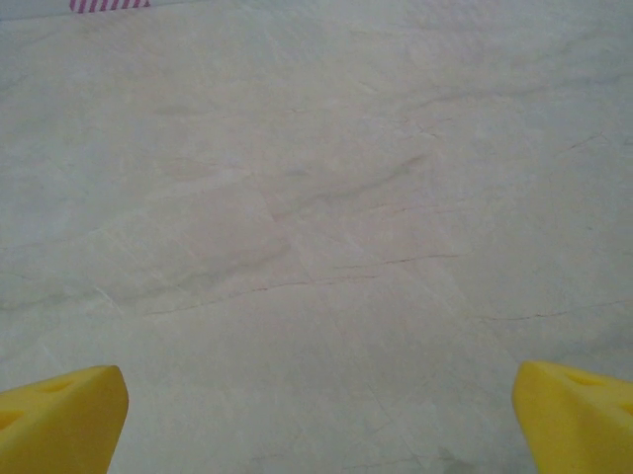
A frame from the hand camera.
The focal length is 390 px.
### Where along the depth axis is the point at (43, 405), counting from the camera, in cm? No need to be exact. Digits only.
7

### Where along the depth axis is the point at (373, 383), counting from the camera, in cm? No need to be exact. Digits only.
16

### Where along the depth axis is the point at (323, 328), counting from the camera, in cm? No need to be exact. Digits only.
17

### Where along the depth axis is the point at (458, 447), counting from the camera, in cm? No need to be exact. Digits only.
14

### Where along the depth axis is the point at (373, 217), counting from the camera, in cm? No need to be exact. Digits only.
20

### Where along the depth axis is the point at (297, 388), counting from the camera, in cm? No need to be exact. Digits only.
16

